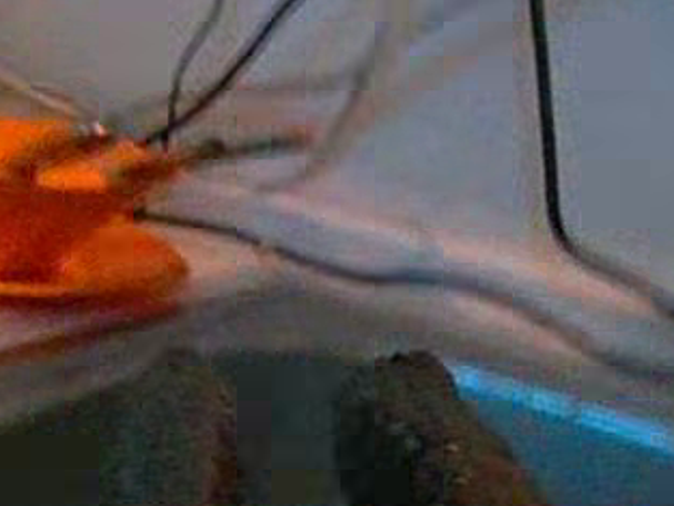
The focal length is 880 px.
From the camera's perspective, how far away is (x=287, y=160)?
53.7cm

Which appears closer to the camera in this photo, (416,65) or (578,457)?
(578,457)

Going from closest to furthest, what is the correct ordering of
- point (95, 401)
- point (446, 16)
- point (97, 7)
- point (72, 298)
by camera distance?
point (95, 401) < point (72, 298) < point (446, 16) < point (97, 7)

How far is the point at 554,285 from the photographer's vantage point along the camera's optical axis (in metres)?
0.47

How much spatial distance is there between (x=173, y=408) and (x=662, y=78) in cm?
41.4

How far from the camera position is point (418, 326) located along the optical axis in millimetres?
451

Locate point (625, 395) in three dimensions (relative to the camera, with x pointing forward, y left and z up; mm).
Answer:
(418, -133, -67)

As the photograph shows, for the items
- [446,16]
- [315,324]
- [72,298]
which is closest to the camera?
[72,298]

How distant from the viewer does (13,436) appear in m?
0.26

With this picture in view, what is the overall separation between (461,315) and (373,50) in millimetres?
156

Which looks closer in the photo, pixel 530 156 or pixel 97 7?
pixel 530 156

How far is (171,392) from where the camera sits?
0.08m

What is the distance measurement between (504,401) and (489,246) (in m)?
0.12

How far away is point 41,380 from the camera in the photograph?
0.29 metres

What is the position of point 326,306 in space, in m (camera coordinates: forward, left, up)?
(0.451, 0.007, -0.029)

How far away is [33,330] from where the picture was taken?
32.9cm

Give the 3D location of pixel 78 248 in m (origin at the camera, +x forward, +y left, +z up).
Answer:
(0.400, 0.123, 0.002)

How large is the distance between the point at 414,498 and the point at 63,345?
274 mm

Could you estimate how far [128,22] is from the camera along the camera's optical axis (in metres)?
0.57

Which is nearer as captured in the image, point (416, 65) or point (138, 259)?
point (138, 259)

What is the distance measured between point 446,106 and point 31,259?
0.788 ft

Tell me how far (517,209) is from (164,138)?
0.22 meters

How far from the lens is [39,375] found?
0.29 metres
